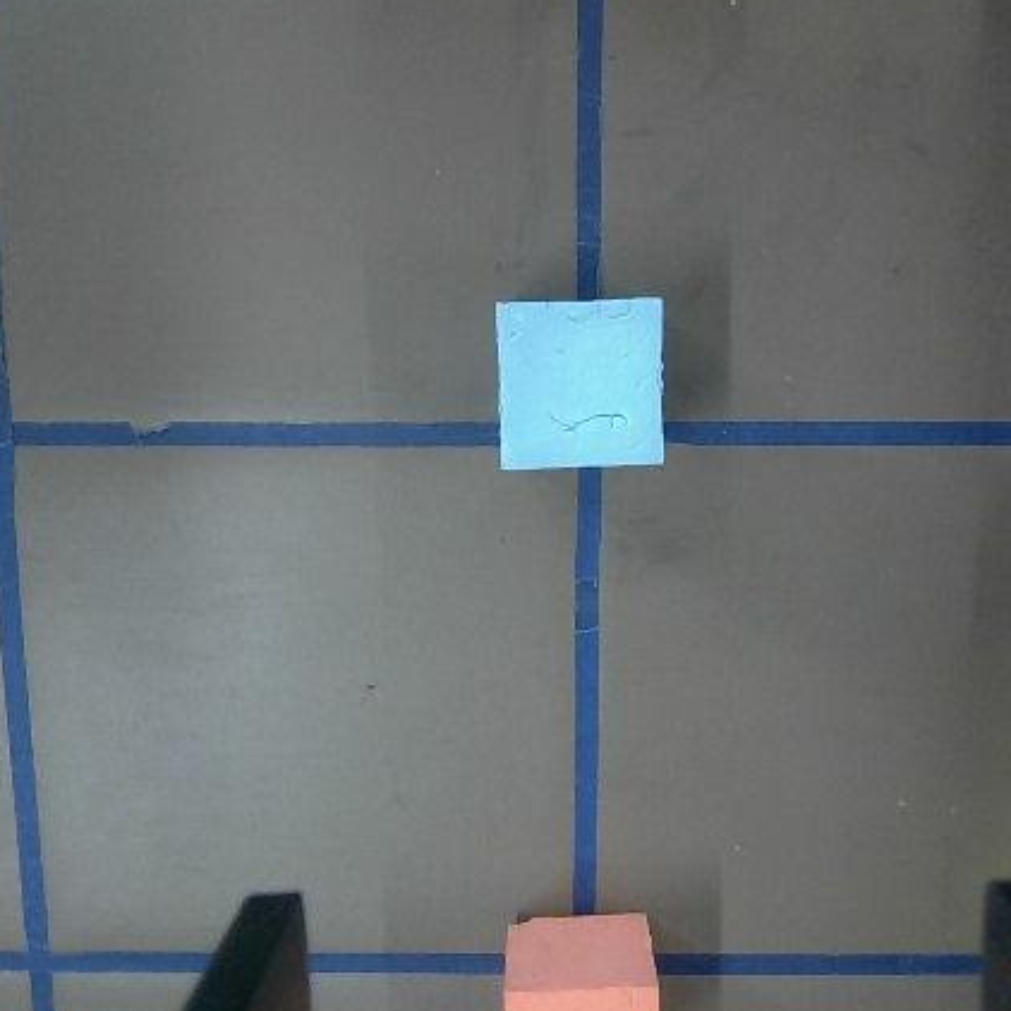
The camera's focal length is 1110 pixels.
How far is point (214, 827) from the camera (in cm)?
48.7
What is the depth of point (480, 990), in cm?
49.8
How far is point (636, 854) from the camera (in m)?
0.49
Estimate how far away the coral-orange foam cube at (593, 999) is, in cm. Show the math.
Real span: about 6.0 cm
Endpoints: (504, 999), (660, 999)
Apparent span = 660 - 504 = 156 px
Depth = focal length * real span / apparent span = 1110 * 6.0 / 156 = 42.7 cm
